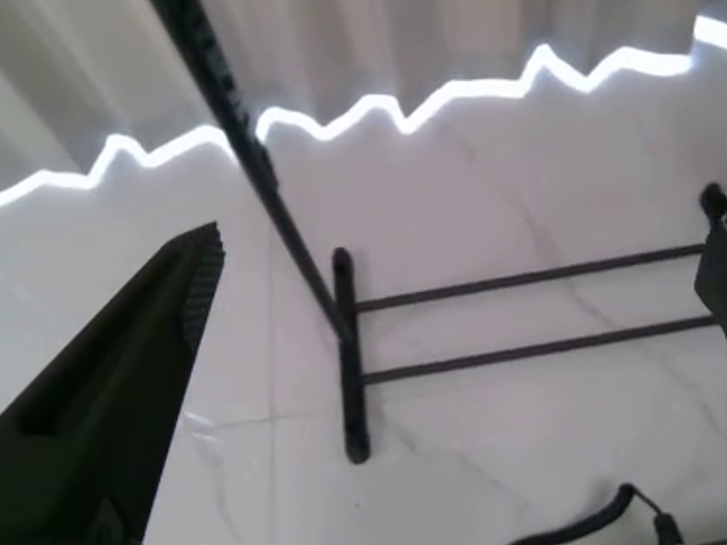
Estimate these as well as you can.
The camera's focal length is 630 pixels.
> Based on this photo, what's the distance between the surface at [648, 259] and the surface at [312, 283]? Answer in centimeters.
62 cm.
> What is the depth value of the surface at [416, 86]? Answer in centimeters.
134 cm.
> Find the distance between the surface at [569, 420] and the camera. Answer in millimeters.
1001 mm.
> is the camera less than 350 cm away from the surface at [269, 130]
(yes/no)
Yes.
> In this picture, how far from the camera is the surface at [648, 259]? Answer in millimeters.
1111 mm.
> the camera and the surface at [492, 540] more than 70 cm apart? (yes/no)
Yes.
